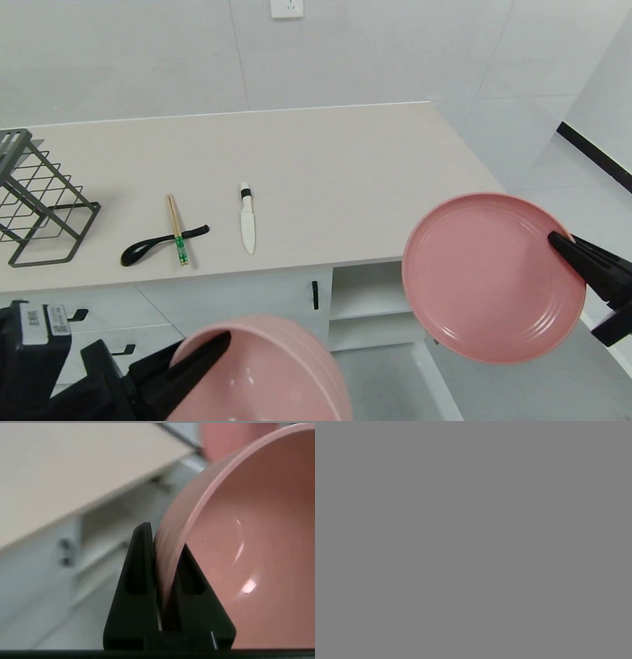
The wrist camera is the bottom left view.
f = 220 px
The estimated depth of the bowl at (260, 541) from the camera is 170 mm.
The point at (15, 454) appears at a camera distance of 449 mm.
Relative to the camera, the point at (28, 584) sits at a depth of 445 mm.
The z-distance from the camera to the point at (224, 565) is 169 mm.
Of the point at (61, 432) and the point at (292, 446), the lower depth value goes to the point at (292, 446).
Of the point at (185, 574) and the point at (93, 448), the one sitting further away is the point at (93, 448).
